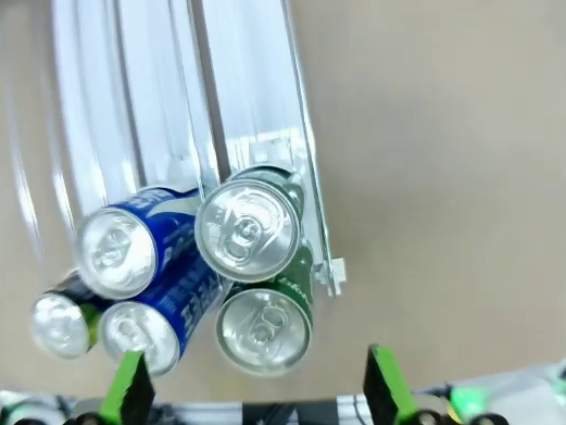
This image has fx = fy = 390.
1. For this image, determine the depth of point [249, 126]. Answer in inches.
Around 12.3 inches
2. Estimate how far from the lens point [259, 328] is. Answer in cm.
Around 19.6 centimetres
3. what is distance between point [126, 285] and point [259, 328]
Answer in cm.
Around 7.5 centimetres
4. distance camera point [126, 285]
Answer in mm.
Around 198 millimetres
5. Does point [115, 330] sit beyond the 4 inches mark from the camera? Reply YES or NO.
YES
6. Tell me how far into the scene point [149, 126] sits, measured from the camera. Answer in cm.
Around 31.8 centimetres
